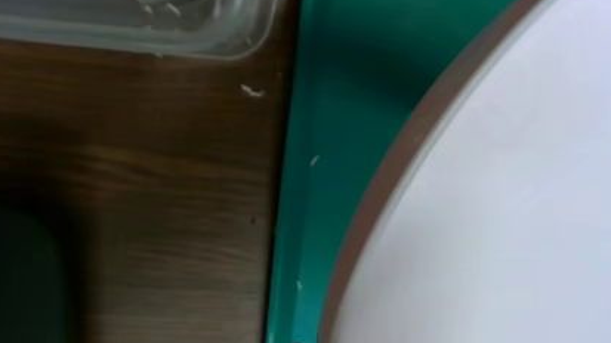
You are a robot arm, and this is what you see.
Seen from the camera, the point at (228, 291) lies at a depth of 0.277 metres.
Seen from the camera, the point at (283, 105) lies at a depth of 0.256 metres.
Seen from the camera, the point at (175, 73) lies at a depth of 0.245 metres.
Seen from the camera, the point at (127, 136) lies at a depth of 0.249 metres.
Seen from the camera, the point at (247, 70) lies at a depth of 0.249 metres.
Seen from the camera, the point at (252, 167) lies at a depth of 0.261 metres.
